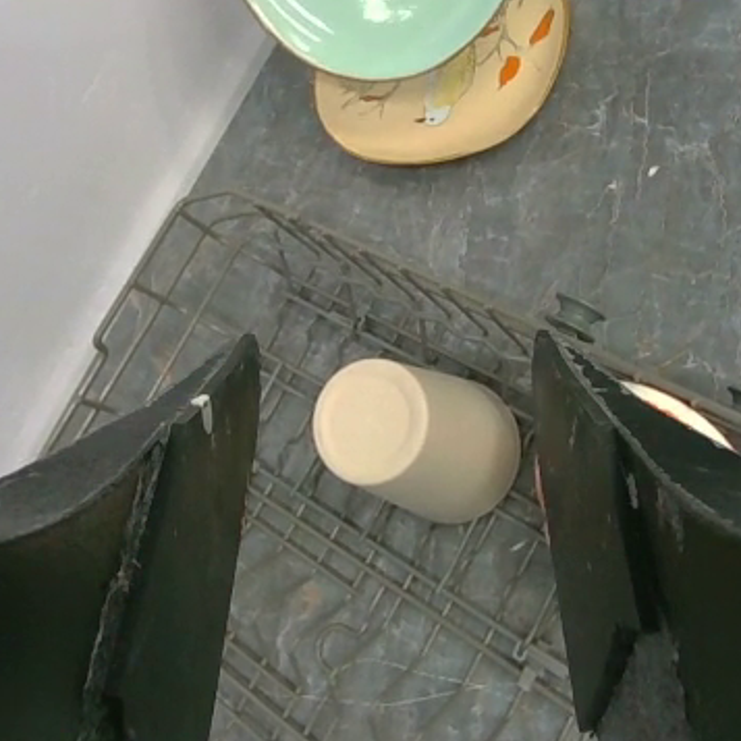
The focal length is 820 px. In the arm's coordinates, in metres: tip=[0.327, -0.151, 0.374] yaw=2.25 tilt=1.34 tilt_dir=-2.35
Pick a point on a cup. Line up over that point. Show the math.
Cup: pixel (416, 441)
Going straight down, the gripper lands at: (667, 540)
Gap right in the picture ~ -0.089 m
Gap up in the picture ~ 0.035 m
Picture right, in the arm's axes = (cos(yaw), sin(yaw)) = (cos(2.25), sin(2.25)) = (-0.628, 0.778)
Picture up, in the arm's axes = (-sin(yaw), cos(yaw)) = (-0.778, -0.628)
Move = gap right * picture right + gap up * picture up = -0.089 * (-0.628, 0.778) + 0.035 * (-0.778, -0.628) = (0.029, -0.091) m
Goal = tip + move = (0.327, -0.151) + (0.029, -0.091) = (0.356, -0.242) m
Distance to move = sqrt(0.029**2 + (-0.091)**2) = 0.096 m
Lined up before the move (within 0.02 m)? 0.096 >= 0.02, so no
